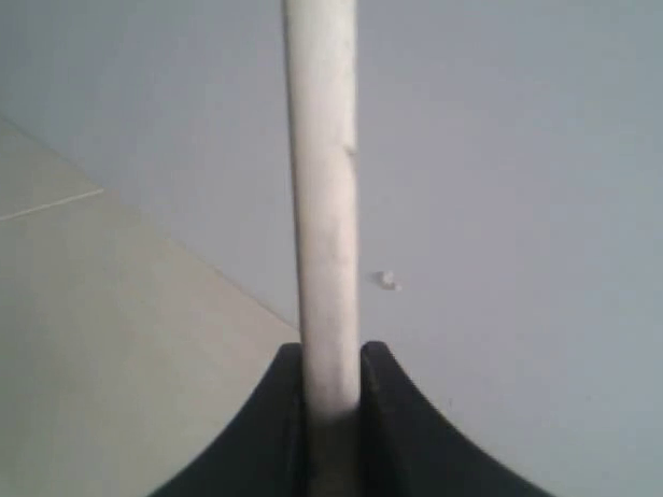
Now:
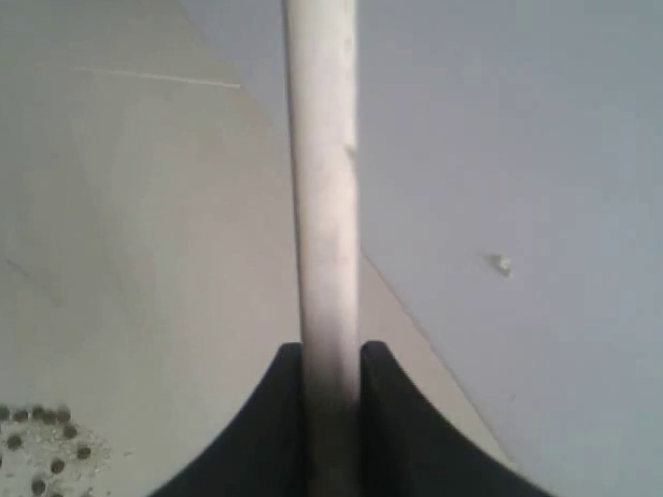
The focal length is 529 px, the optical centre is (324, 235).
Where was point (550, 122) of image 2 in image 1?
[368, 132]
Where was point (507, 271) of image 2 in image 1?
[393, 286]
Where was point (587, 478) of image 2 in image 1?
[540, 459]
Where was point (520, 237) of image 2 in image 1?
[390, 248]
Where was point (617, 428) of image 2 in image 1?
[544, 402]
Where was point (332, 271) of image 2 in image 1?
moved
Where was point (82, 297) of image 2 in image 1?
out of view
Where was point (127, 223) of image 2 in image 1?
[2, 386]
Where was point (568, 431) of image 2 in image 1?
[506, 420]
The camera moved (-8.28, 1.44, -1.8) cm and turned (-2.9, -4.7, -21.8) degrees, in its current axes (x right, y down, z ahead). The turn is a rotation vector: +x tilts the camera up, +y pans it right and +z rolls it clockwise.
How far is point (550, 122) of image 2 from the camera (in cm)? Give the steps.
Same point in image 1: (368, 132)
Lens distortion: small
Corrected for the turn = (368, 132) rotated by (2.9, 4.7, 21.8) degrees = (453, 136)
Disparity in x = 453 − 550 = -97 px
Pixels from centre = 453 − 324 = 129 px
Depth = (focal length × move right − pixels from centre × move ahead) / disparity = (529 × (-8.28) − 129 × (-1.8)) / (-97) = (-4380.12 − (-232.2)) / (-97) = -4147.92 / (-97) = 42.8 cm
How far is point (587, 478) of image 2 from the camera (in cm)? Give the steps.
Same point in image 1: (540, 459)
Lens distortion: small
Corrected for the turn = (540, 459) rotated by (2.9, 4.7, 21.8) degrees = (490, 507)
Disparity in x = 490 − 587 = -97 px
Pixels from centre = 490 − 324 = 166 px
Depth = (focal length × move right − pixels from centre × move ahead) / disparity = (529 × (-8.28) − 166 × (-1.8)) / (-97) = (-4380.12 − (-298.8)) / (-97) = -4081.32 / (-97) = 42.1 cm
